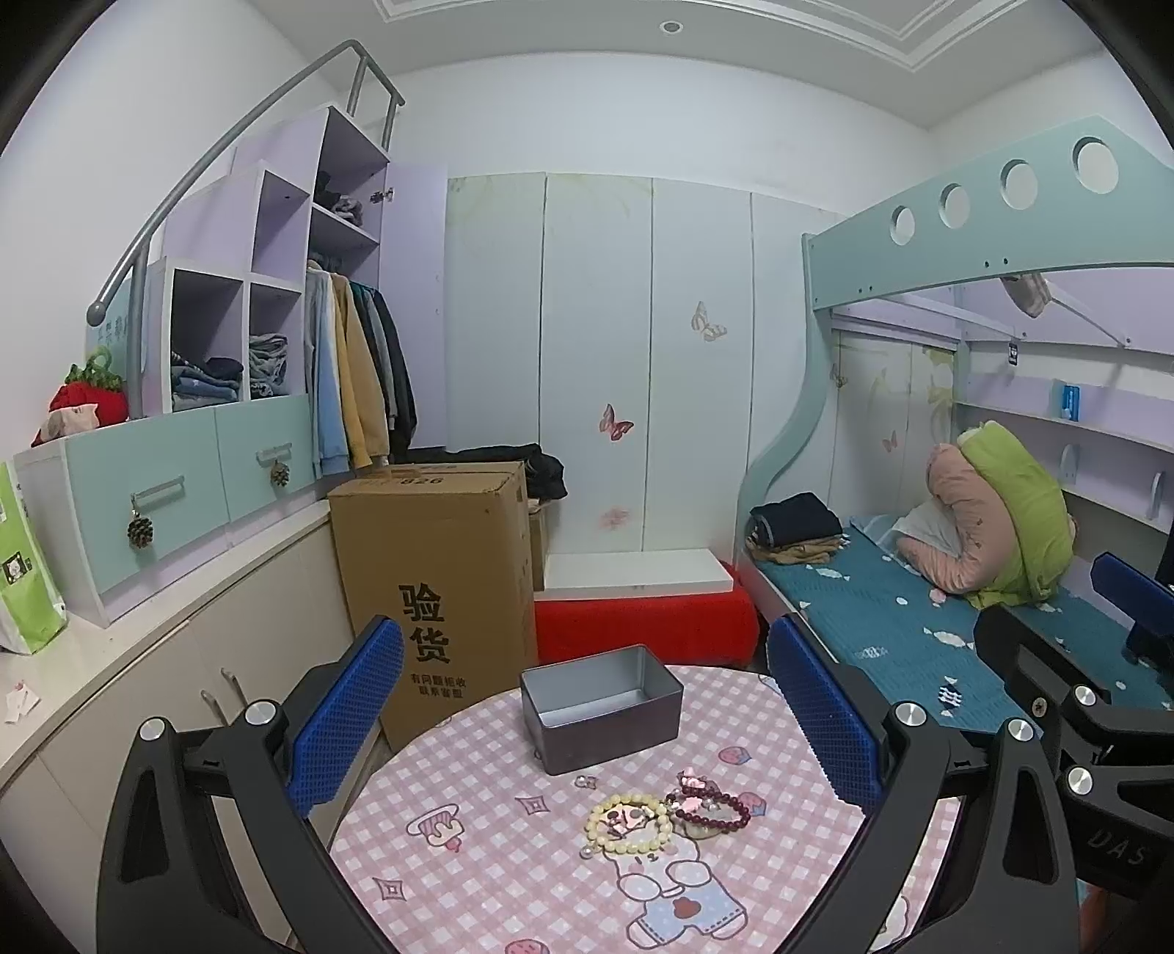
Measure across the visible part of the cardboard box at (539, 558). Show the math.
True span ~ 29.4 cm
Endpoints: (536, 500), (541, 591)
Apparent span = sqrt((541 - 536)**2 + (591 - 500)**2) = 91 px
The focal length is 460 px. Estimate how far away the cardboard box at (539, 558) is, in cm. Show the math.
Distance from the camera = focal length * true span / apparent span = 460 * 29.4 / 91 = 148.6 cm
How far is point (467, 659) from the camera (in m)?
1.050
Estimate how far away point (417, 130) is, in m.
1.316
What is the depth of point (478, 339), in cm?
155.8
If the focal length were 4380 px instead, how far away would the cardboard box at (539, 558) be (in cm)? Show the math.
Distance from the camera = focal length * true span / apparent span = 4380 * 29.4 / 91 = 1415.1 cm
